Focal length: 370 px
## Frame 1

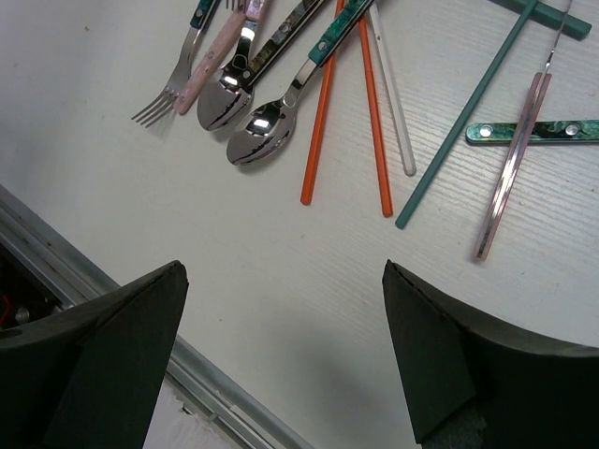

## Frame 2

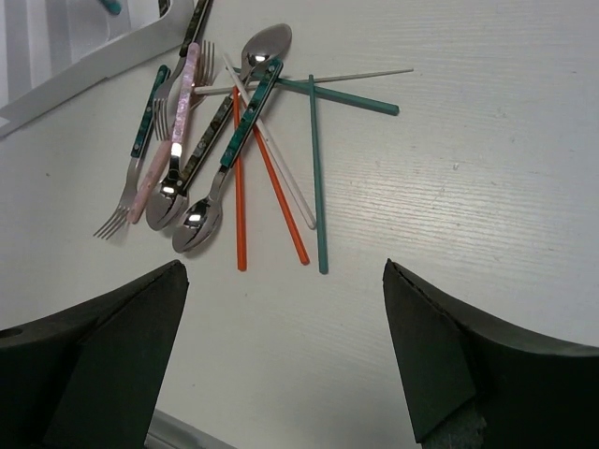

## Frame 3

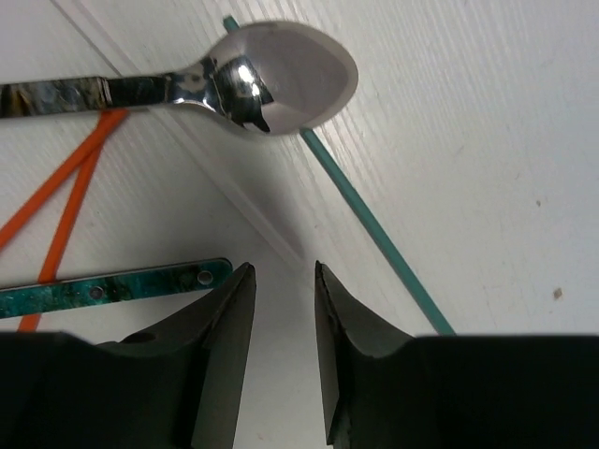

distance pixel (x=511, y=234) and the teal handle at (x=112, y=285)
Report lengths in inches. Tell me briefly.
Approximately 7.6 in.
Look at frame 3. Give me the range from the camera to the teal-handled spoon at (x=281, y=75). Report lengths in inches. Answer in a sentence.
I'd say 5.6 in.
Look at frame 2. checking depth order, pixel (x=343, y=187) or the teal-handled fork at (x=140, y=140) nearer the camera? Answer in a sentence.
That would be pixel (x=343, y=187).
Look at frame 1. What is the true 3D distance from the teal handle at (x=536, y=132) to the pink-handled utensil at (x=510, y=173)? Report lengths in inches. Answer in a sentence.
I get 1.1 in.
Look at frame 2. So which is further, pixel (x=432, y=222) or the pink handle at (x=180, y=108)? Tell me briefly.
Probably the pink handle at (x=180, y=108).
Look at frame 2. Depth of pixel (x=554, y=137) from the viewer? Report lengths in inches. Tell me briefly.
Looks like 11.1 in.
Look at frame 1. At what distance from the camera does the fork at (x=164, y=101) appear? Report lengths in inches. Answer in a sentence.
I'd estimate 13.3 in.
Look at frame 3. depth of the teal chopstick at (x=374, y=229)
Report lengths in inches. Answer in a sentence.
It's roughly 6.9 in from the lens.
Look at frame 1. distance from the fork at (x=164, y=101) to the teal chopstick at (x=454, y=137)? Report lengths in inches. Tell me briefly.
10.0 in or so.
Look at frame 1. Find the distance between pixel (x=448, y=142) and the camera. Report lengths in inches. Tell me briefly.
Close to 9.5 in.
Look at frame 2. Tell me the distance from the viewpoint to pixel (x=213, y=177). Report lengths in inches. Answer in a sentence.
The camera is 15.1 in from pixel (x=213, y=177).
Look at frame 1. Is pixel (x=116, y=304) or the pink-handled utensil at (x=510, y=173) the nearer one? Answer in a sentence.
Pixel (x=116, y=304) is closer to the camera.
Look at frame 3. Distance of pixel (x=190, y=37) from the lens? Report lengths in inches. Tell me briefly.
5.6 in or so.
